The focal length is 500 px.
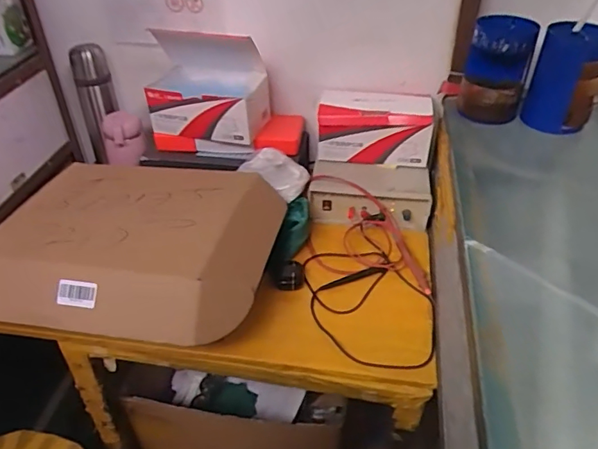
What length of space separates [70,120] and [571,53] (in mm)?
856

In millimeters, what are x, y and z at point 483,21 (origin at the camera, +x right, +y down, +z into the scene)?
(260, -286, 705)

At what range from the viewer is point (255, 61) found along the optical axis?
2.690 ft

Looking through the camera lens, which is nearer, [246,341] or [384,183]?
[246,341]

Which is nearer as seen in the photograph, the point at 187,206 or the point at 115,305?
the point at 115,305

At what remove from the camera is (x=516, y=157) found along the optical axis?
0.80m

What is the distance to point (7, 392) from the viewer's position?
3.089 ft

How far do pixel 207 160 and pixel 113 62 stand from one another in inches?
11.73

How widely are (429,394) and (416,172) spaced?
380 millimetres

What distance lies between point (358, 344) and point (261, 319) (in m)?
0.14

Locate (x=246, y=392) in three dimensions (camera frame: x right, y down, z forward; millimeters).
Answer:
(-106, 338, 1003)

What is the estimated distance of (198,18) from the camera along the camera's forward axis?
86.3cm

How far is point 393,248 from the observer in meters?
0.79

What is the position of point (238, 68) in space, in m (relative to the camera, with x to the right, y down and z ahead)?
(-0.102, -0.261, 0.839)

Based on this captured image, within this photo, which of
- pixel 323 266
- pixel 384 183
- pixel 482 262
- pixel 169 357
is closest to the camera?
pixel 482 262

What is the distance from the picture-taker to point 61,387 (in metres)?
0.97

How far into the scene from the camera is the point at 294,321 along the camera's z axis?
2.247 feet

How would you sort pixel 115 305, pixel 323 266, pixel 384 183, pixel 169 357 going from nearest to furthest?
pixel 115 305 < pixel 169 357 < pixel 323 266 < pixel 384 183

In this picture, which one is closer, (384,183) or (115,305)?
(115,305)

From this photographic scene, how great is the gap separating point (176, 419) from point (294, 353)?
319mm

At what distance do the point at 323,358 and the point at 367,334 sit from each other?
0.07 metres

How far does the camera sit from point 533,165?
812 millimetres

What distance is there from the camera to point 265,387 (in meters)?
1.01
